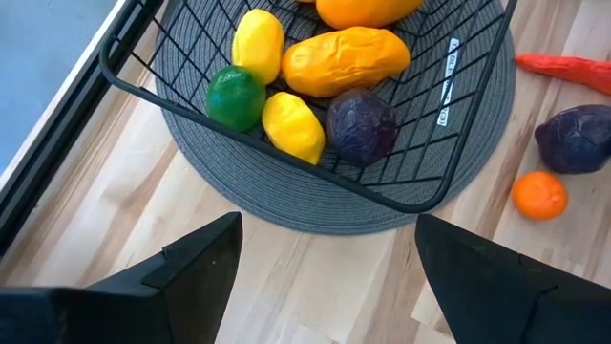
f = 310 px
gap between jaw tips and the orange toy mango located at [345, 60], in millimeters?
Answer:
Approximately 199mm.
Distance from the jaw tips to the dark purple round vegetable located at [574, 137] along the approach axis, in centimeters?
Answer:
That'd be 15.8cm.
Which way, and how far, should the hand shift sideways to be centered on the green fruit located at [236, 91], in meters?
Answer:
Roughly 0.068m left.
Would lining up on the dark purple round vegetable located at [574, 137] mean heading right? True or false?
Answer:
True
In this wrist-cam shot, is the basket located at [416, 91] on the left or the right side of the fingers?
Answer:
Right, no doubt.
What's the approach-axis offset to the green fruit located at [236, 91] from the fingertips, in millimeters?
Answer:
Around 159mm forward.
